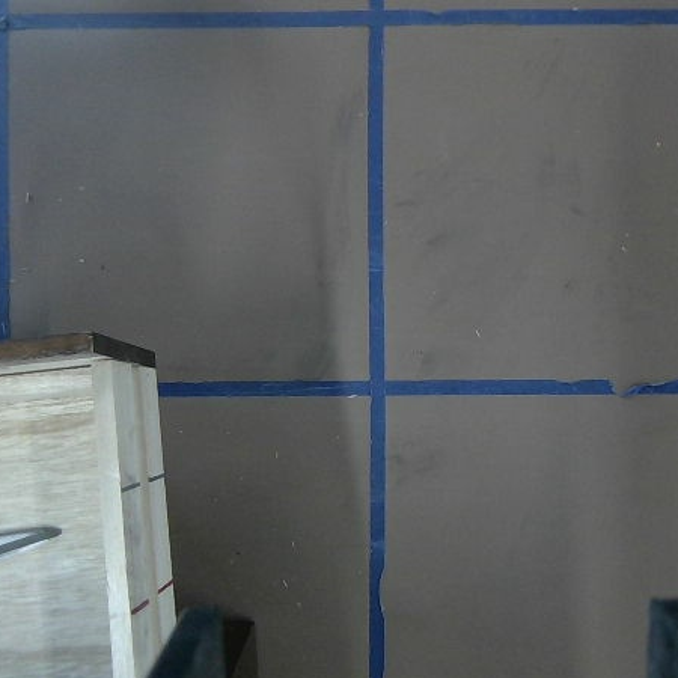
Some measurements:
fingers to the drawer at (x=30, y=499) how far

26 cm

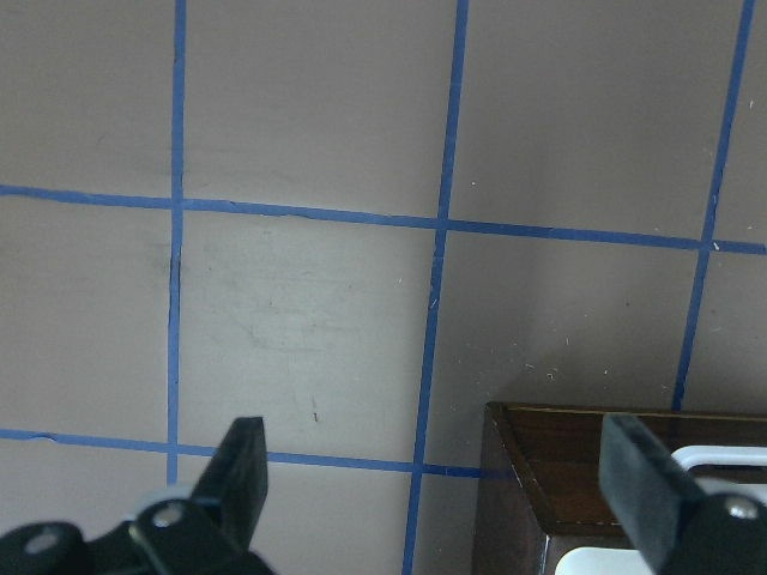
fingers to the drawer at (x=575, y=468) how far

29 cm

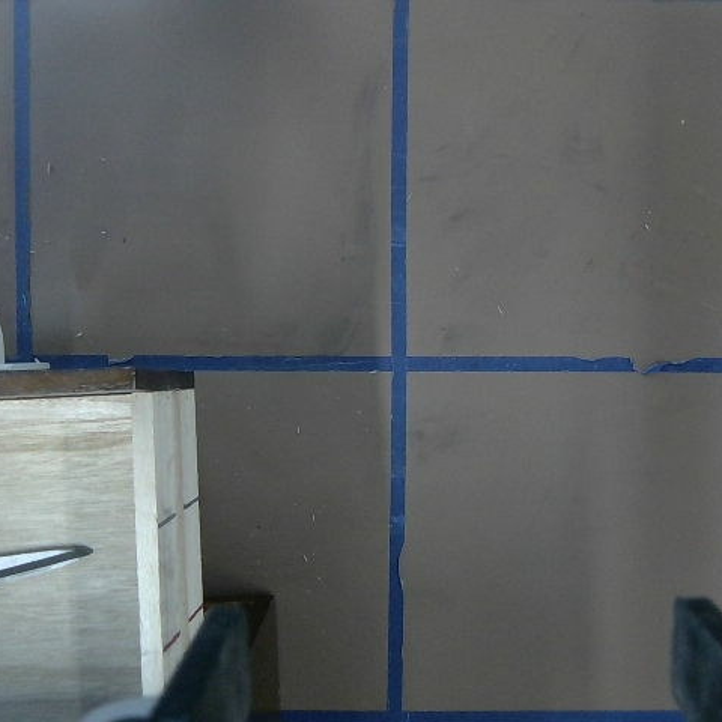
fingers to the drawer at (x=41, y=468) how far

26 cm

